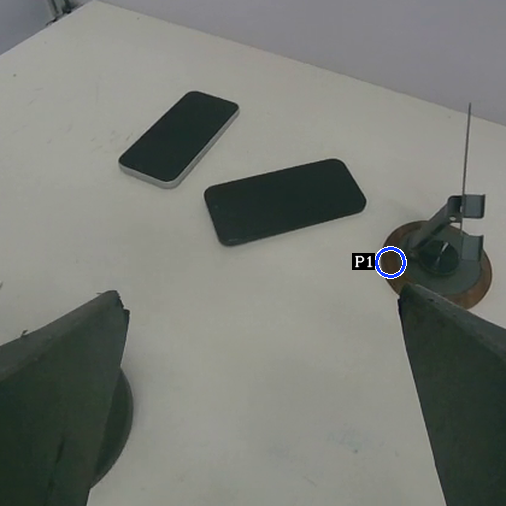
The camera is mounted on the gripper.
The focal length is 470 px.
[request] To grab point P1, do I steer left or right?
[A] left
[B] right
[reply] B
